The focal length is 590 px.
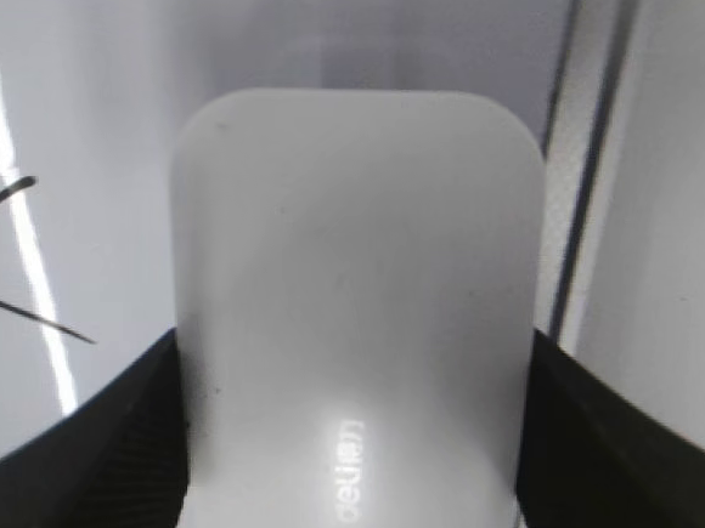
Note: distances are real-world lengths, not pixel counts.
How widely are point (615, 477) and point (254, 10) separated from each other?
0.118m

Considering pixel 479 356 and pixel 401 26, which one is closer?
pixel 479 356

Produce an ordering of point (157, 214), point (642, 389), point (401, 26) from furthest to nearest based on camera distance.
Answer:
1. point (642, 389)
2. point (157, 214)
3. point (401, 26)

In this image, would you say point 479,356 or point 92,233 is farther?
point 92,233

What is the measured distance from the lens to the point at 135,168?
15.4 cm

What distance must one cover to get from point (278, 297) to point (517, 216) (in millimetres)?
41

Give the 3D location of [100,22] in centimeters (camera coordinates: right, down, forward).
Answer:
(-5.9, -5.7, 13.9)

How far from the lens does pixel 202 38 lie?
0.139 m

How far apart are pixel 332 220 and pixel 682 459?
57mm

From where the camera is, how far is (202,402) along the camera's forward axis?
103 mm

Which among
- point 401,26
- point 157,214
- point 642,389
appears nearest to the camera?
point 401,26

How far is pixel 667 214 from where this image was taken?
0.524ft

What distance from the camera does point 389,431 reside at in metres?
0.103

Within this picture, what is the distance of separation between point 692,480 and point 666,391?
129 mm

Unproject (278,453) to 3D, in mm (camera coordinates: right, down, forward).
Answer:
(-13, 33, 104)

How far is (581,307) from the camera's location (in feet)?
0.567

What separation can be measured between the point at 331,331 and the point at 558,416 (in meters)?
0.037

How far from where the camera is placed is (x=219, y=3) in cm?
13.6

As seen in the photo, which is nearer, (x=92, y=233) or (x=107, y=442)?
(x=107, y=442)

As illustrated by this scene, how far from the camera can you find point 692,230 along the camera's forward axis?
16.1cm

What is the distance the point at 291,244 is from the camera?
9.5 cm

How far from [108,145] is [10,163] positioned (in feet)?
0.090

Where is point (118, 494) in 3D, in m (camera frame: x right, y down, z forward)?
(-0.031, 0.030, 0.080)
